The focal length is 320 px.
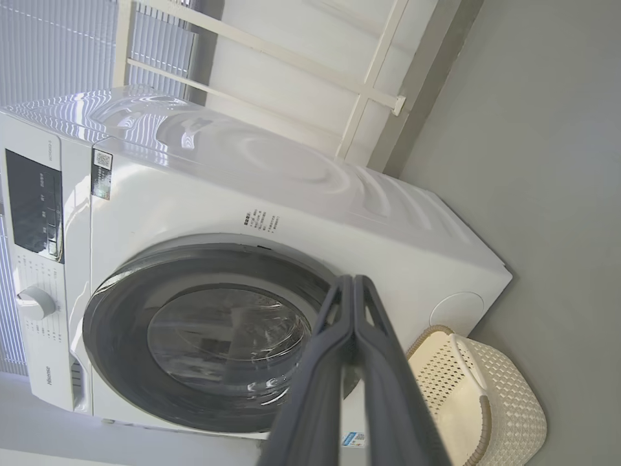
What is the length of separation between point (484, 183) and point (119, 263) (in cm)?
72.3

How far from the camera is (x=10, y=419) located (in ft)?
4.85

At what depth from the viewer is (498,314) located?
0.55m

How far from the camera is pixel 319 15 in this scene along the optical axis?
39.94 inches

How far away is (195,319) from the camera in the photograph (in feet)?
1.80

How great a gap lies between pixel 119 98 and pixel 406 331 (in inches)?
25.20

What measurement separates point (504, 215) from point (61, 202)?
73.7cm

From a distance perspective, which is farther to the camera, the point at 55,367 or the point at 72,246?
the point at 55,367

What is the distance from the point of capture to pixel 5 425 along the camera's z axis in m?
1.44

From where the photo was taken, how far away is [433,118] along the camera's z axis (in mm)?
996

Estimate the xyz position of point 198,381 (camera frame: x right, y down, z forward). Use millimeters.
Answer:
(-218, 292, 643)

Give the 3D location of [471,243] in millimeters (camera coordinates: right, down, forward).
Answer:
(298, 20, 560)

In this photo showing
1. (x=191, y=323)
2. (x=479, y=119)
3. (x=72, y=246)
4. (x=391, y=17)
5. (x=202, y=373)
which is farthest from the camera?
(x=391, y=17)

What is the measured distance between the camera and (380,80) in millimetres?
1121

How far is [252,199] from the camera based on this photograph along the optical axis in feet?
1.45

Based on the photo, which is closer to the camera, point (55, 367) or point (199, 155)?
point (199, 155)

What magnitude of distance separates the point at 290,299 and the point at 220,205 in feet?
0.57

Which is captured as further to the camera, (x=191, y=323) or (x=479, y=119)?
(x=479, y=119)

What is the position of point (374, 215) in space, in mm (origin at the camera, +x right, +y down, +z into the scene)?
(105, -28, 515)

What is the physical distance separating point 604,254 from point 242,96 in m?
1.07

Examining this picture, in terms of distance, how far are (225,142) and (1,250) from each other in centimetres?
130.9

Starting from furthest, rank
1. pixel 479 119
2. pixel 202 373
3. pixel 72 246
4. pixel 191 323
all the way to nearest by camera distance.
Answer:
pixel 479 119, pixel 202 373, pixel 191 323, pixel 72 246

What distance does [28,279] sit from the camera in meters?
0.52
